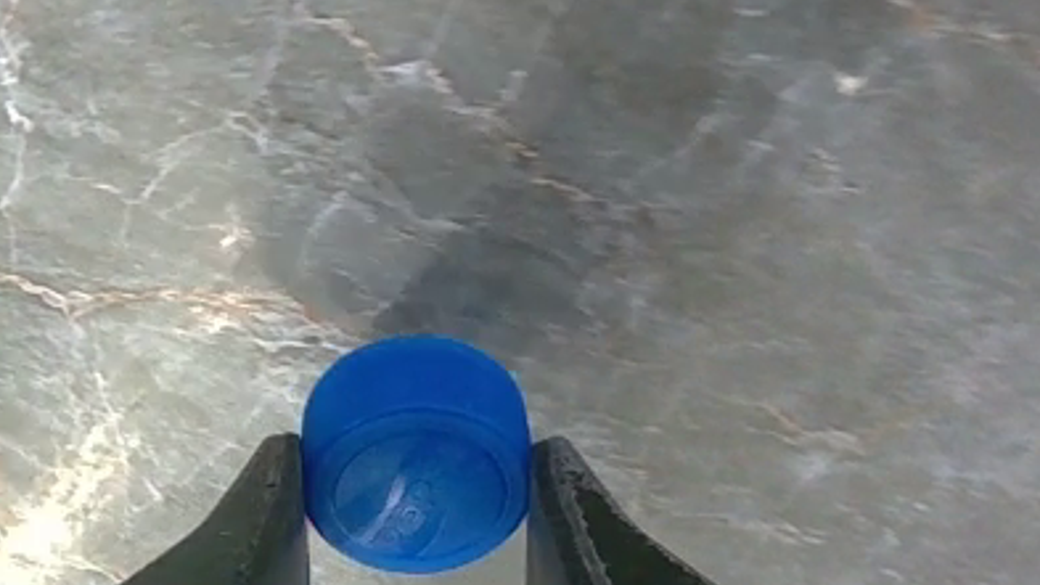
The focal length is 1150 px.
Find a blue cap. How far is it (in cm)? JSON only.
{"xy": [414, 414], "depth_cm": 13.2}
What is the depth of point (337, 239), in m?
0.155
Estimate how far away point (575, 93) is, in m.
0.145
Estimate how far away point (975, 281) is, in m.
0.161
